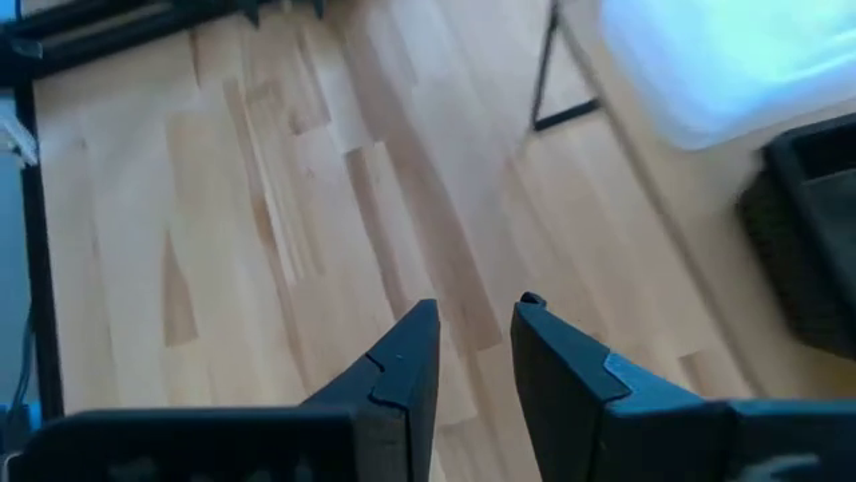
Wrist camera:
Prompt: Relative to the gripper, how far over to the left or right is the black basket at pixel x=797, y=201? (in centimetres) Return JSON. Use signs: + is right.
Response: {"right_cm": 21.2}

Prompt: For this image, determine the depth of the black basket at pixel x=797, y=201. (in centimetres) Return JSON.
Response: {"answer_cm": 26.5}

